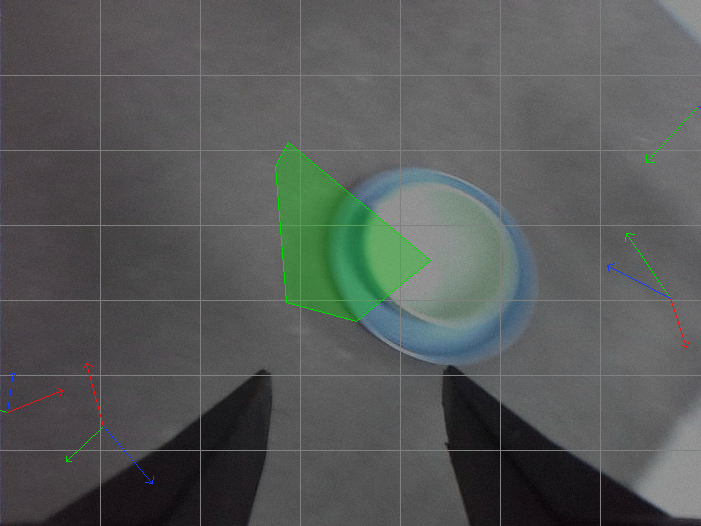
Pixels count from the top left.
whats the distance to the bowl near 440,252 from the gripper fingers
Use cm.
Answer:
38.9cm
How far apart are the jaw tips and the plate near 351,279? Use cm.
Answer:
33.0cm
